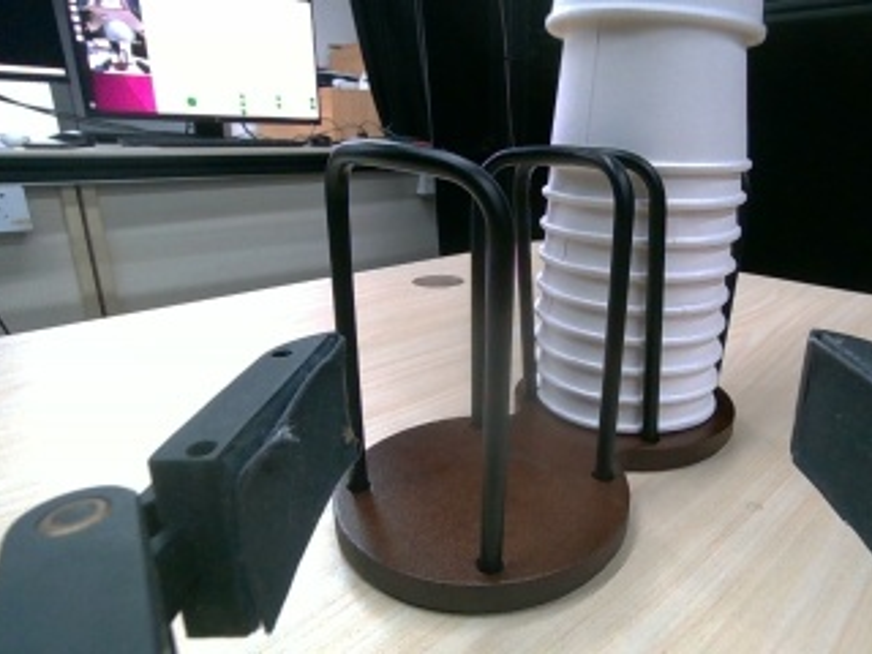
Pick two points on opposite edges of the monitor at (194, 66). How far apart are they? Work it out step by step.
Actual span: about 49.5 cm
Edges: (69, 66), (314, 66)
Apparent span = 314 - 69 = 245 px
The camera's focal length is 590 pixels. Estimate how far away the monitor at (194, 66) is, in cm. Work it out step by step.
Distance from the camera = focal length * actual span / apparent span = 590 * 49.5 / 245 = 119.2 cm
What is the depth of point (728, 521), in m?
0.22
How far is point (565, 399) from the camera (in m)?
0.27
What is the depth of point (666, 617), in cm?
17.5
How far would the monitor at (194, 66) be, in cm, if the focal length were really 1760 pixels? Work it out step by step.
Distance from the camera = focal length * actual span / apparent span = 1760 * 49.5 / 245 = 355.6 cm
